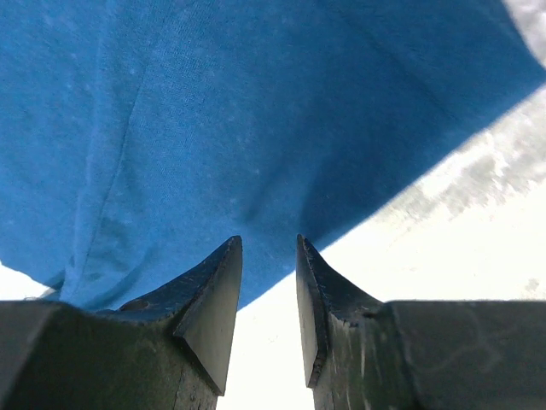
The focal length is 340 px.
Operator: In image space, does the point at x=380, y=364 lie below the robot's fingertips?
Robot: Yes.
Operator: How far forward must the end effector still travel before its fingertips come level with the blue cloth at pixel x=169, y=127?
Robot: Something like 1.2 inches.
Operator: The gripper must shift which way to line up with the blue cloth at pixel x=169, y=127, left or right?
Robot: The blue cloth at pixel x=169, y=127? left.
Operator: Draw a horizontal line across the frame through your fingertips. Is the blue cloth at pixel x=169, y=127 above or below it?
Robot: The blue cloth at pixel x=169, y=127 appears above the fingertips in the frame.
